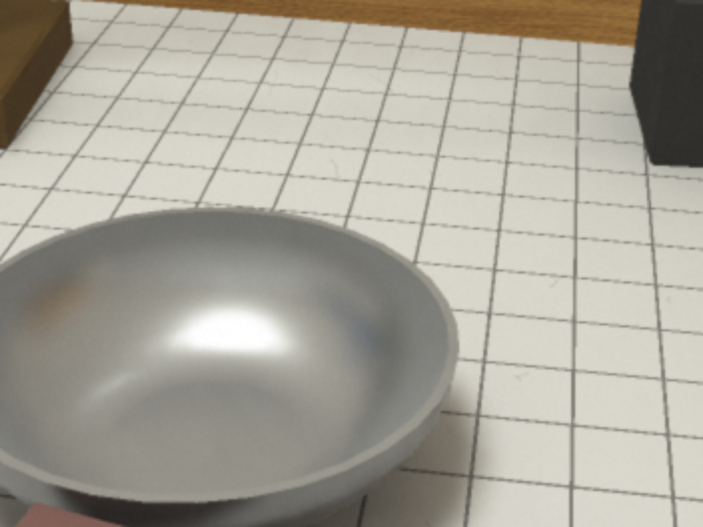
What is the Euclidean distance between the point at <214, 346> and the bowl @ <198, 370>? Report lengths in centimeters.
1.1
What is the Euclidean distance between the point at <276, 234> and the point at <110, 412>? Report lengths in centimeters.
8.0
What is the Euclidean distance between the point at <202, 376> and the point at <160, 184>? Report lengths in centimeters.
14.1
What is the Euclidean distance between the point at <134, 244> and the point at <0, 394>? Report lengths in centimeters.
7.1
